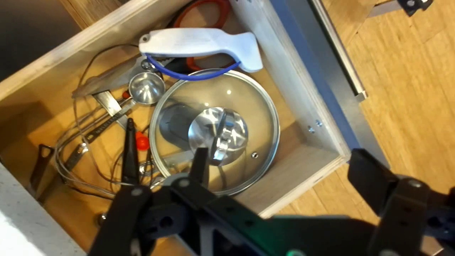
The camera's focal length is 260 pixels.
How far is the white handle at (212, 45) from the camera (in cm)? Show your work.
Physical size ~ 13.5 cm
Edge pixels: (145, 34), (260, 54)
Apparent size = sqrt((260 - 145)**2 + (54 - 34)**2) = 117 px
Distance from the camera = focal length * physical size / apparent size = 260 * 13.5 / 117 = 30.0 cm
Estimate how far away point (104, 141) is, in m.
0.336
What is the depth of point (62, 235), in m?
0.225
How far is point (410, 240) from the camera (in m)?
0.075
